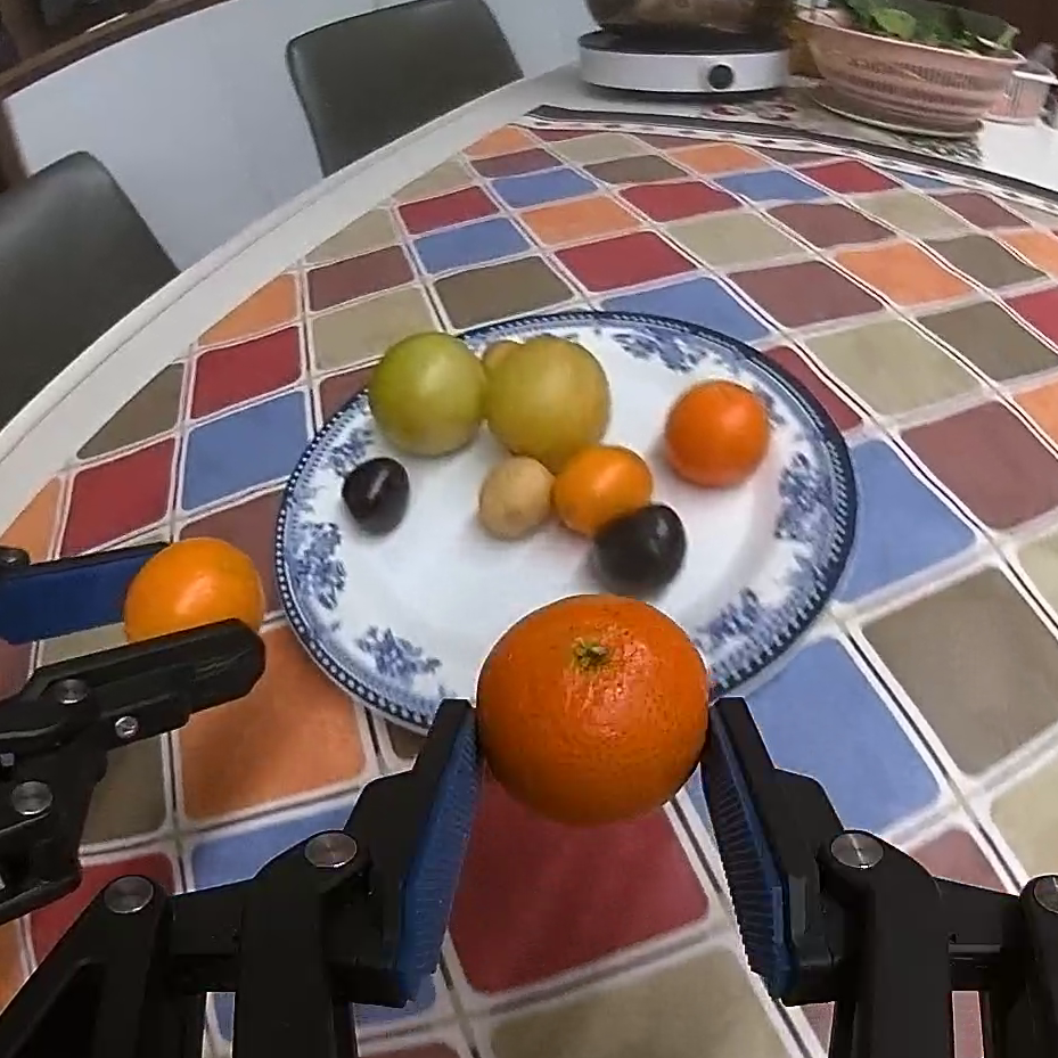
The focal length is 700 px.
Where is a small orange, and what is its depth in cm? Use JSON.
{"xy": [590, 703], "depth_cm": 10.4}
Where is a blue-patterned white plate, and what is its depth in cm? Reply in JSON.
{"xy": [400, 616], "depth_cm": 23.1}
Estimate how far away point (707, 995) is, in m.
0.150
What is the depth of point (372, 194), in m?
0.527
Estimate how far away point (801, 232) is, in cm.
41.7
